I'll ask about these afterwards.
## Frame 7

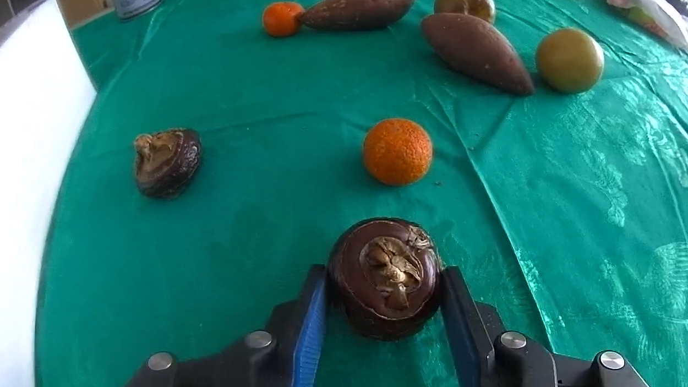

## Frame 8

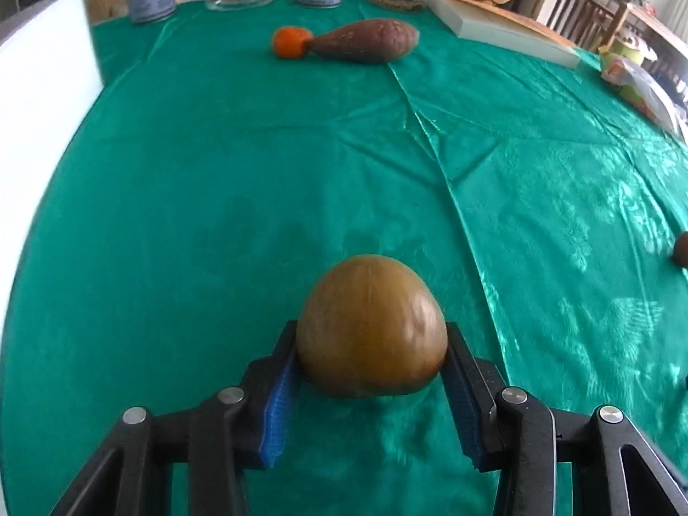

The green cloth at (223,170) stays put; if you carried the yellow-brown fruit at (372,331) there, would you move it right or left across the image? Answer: left
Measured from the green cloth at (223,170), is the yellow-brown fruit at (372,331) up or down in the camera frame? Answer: down
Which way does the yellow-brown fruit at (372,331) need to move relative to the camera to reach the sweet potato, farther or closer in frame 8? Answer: farther
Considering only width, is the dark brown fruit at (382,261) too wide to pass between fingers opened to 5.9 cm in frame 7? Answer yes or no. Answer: no
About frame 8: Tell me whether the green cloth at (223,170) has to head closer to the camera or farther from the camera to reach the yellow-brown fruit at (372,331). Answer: closer
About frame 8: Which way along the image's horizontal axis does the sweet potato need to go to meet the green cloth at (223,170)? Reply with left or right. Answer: left
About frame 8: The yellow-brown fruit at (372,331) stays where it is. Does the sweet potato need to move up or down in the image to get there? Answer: down
